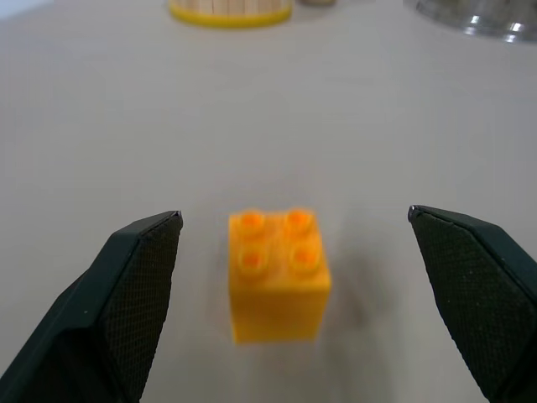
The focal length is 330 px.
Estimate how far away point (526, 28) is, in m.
0.39
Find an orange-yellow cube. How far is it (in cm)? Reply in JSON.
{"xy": [278, 274], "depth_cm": 10.7}
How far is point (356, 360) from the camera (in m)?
0.12
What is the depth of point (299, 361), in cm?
12.0
